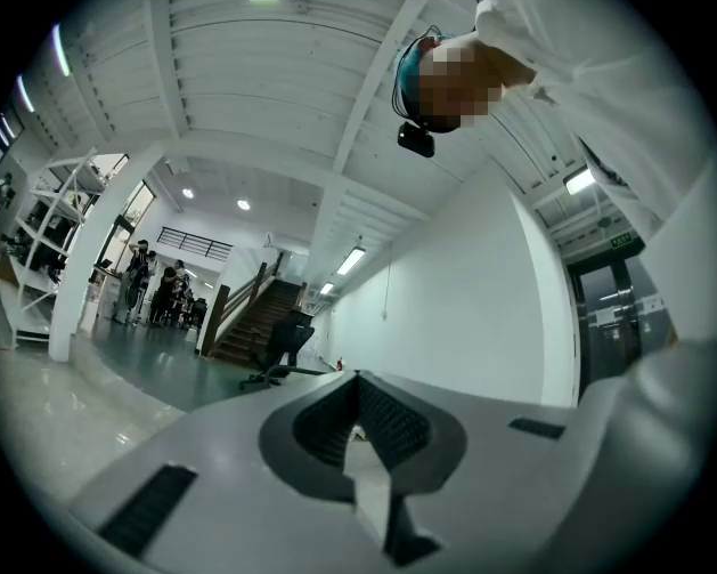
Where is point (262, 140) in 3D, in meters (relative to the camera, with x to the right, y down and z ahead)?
(-0.994, -1.512, 1.326)

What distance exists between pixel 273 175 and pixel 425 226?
521.8 centimetres

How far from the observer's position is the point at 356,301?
378.7cm

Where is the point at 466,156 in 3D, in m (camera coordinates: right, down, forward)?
(1.022, -1.237, 1.234)

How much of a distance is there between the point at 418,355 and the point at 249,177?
6.89 metres

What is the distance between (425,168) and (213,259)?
24.446 ft

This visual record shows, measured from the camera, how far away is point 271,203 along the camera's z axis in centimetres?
584.7

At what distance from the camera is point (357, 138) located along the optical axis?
1.31m

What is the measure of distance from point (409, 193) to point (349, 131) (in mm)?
973

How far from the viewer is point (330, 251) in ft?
11.22

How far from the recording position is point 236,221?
608.0 centimetres

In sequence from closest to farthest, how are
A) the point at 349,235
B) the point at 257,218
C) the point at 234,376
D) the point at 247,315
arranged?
the point at 234,376 < the point at 349,235 < the point at 247,315 < the point at 257,218

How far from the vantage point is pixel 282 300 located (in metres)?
4.89

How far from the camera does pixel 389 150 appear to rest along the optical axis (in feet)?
4.50

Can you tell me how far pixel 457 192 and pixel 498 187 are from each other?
527 mm

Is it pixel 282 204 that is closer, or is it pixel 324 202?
pixel 324 202

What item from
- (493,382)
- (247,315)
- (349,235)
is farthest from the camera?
(247,315)

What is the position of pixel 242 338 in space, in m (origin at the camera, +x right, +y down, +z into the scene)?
(-2.304, 1.017, 2.965)

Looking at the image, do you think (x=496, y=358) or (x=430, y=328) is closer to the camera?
(x=496, y=358)

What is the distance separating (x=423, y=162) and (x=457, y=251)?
3.093 feet

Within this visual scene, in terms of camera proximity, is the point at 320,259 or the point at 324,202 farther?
the point at 320,259

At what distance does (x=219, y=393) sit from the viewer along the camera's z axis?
127.0 cm

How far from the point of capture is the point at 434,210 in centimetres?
189.3
